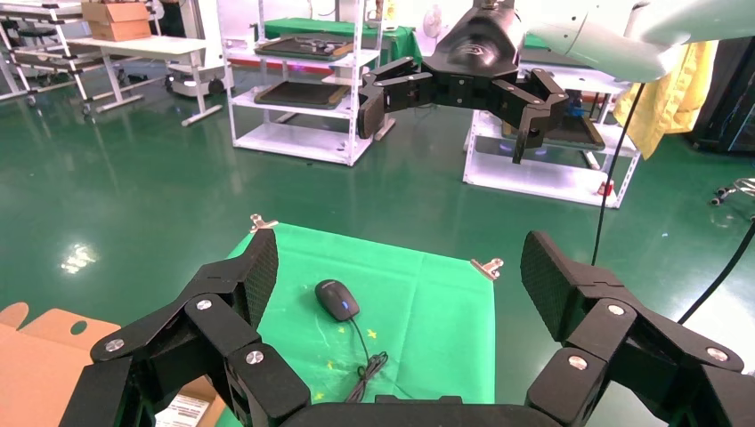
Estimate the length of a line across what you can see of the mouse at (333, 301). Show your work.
Actual size ≈ 6.8 cm
Edges: (324, 309), (348, 290)
Size in the image = √((348 - 324)² + (309 - 290)²) = 31 px
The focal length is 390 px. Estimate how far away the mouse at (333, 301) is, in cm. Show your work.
Depth = focal length · actual size / size in the image = 390 · 6.8 / 31 = 85.5 cm
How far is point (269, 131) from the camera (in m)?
3.147
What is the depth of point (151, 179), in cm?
247.7
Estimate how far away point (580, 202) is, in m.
2.490
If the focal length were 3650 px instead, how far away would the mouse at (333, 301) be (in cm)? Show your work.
Depth = focal length · actual size / size in the image = 3650 · 6.8 / 31 = 800.6 cm
